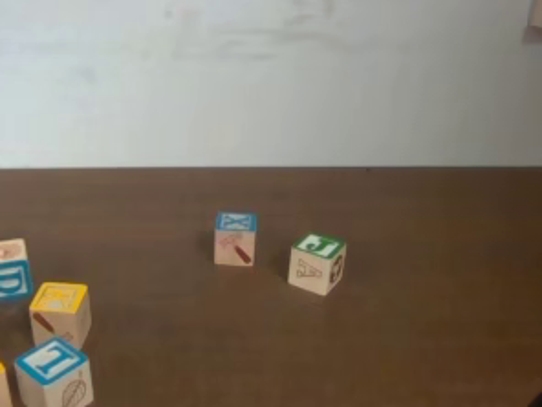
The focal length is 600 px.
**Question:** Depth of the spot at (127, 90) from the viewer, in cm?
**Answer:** The depth is 58.6 cm.

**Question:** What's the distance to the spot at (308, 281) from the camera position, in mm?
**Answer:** It's roughly 440 mm from the lens.

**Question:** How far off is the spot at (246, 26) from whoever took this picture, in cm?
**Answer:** About 57.8 cm from the camera.

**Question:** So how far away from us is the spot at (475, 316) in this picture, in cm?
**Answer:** 43.2 cm or so.

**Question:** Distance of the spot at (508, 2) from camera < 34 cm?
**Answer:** no

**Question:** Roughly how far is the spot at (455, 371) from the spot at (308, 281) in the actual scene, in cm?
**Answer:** roughly 11.4 cm

